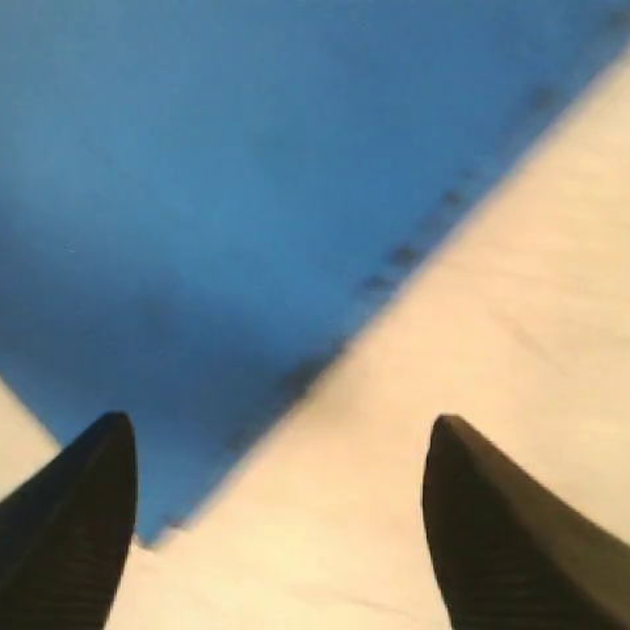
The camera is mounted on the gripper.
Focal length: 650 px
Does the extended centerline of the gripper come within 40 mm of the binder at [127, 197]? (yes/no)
no
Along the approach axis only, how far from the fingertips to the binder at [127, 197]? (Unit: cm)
6.3
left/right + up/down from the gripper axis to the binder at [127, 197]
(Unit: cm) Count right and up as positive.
[-3.9, 3.5]
